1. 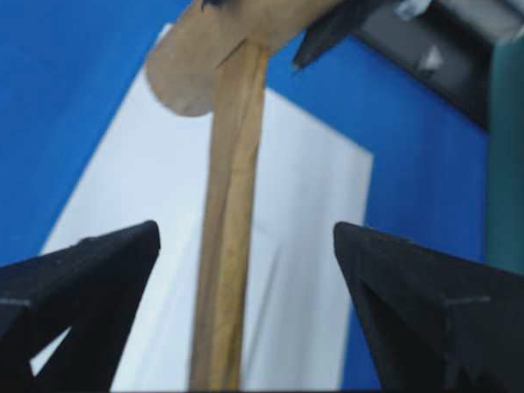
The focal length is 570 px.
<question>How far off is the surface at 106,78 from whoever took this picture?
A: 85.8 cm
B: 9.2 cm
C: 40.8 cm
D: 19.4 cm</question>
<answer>C: 40.8 cm</answer>
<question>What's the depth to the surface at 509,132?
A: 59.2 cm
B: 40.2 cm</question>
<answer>A: 59.2 cm</answer>
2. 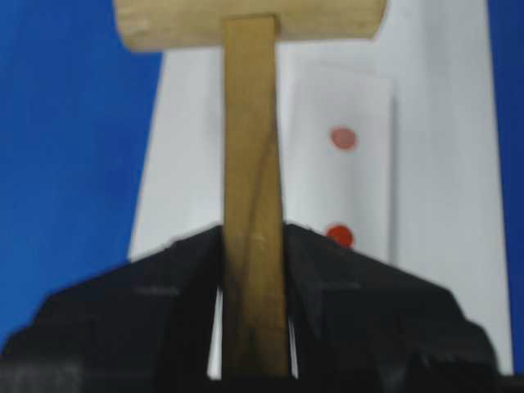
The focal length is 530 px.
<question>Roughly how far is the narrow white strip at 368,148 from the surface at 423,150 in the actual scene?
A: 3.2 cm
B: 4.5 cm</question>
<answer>B: 4.5 cm</answer>
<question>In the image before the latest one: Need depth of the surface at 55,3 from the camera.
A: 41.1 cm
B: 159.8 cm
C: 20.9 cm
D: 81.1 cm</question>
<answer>A: 41.1 cm</answer>
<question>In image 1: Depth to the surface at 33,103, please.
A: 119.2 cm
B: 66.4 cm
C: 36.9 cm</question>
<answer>C: 36.9 cm</answer>
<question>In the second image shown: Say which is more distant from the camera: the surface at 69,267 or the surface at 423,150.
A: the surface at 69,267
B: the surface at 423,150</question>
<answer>B: the surface at 423,150</answer>
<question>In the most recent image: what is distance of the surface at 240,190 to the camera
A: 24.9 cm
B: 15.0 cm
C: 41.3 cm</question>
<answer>B: 15.0 cm</answer>
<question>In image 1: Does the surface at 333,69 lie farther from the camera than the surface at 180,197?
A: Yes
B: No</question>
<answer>A: Yes</answer>
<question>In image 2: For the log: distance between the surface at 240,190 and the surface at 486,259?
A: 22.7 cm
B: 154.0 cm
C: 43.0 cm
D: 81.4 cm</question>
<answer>A: 22.7 cm</answer>
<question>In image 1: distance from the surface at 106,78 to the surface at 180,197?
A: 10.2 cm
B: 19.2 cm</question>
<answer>A: 10.2 cm</answer>
